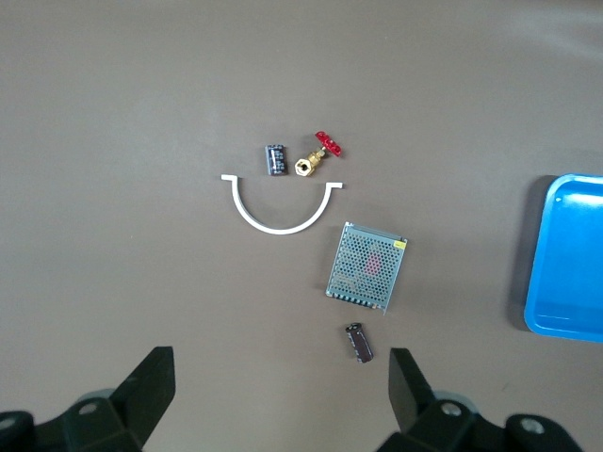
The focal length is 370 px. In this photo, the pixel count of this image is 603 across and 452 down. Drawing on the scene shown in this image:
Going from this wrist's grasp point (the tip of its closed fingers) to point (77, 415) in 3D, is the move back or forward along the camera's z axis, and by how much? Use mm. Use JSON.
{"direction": "back", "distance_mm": 63}

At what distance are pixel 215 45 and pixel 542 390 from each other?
2.671 ft

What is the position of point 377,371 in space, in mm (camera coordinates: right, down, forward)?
(129, 251, 644)

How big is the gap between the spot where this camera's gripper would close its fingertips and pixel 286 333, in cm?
49.5

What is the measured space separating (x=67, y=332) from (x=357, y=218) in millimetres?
563

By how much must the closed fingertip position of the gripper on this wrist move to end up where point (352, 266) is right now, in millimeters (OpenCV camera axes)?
(88, -4, 426)

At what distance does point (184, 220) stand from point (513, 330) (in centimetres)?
60.1

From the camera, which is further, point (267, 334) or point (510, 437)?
point (267, 334)

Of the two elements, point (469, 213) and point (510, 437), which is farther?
point (469, 213)

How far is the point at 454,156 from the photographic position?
1.968 feet

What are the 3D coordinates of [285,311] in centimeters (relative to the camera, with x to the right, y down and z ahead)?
(-3.2, 14.2, 64.0)

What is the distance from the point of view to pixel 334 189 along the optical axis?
614 mm

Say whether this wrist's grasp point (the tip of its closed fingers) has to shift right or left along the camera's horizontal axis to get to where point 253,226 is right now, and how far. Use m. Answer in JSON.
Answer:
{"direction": "left", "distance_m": 0.076}

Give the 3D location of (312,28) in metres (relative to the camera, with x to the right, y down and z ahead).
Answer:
(0.013, -0.326, 0.588)

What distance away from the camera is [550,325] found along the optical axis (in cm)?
60.4

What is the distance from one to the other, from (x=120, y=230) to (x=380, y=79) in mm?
512

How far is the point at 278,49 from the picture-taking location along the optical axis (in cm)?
59.4

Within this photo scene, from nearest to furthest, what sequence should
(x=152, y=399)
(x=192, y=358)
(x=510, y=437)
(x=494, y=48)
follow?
(x=510, y=437), (x=152, y=399), (x=494, y=48), (x=192, y=358)

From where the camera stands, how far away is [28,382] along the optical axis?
2.211 ft

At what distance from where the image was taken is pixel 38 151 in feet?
2.060

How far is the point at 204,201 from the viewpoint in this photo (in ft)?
2.053

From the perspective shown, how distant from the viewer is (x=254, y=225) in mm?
605

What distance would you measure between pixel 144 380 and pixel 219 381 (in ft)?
1.934

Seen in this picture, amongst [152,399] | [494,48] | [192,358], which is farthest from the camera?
[192,358]

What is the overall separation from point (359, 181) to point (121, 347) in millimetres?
520

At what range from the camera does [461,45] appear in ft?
1.908
